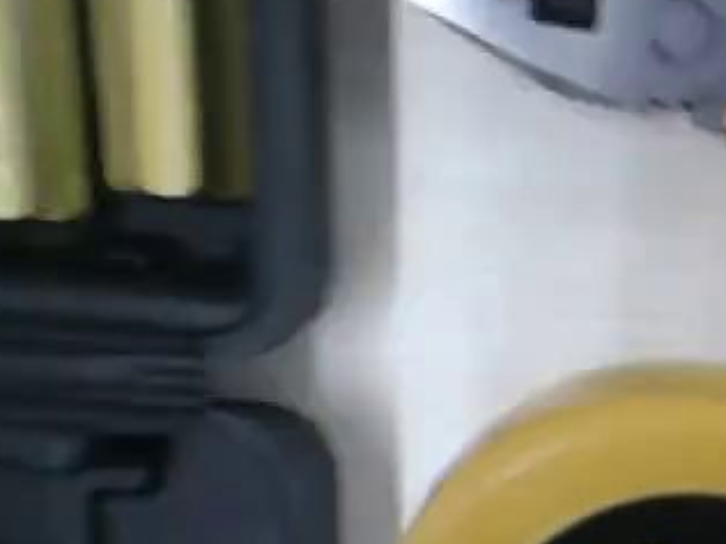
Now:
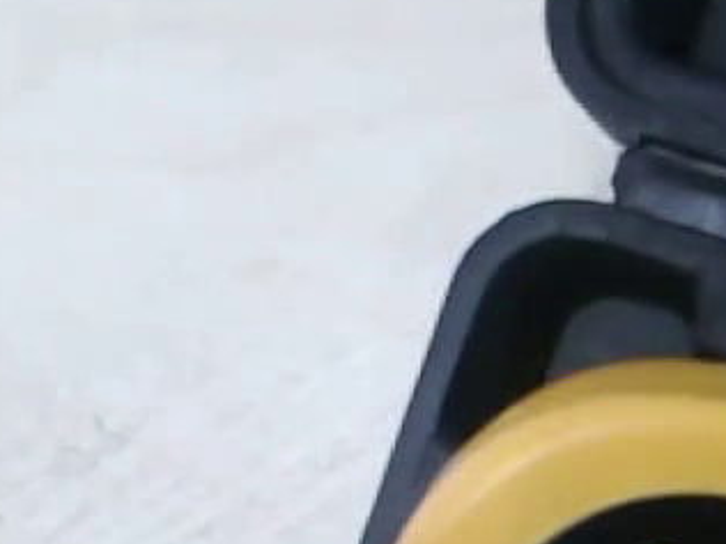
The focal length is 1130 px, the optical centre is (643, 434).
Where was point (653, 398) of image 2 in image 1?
moved
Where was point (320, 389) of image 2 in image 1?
out of view
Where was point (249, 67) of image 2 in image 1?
out of view
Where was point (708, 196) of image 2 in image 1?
out of view
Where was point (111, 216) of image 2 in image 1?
out of view
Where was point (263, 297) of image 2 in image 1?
out of view
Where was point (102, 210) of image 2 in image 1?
out of view
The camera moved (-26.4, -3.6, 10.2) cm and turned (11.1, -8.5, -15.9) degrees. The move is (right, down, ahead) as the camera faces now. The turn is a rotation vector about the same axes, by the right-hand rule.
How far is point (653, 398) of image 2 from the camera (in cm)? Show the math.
In image 1: it moved, so can't triangulate
Estimated depth ≈ 9.8 cm
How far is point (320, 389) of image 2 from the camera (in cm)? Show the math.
In image 1: out of view, so can't triangulate
Estimated depth ≈ 16.3 cm
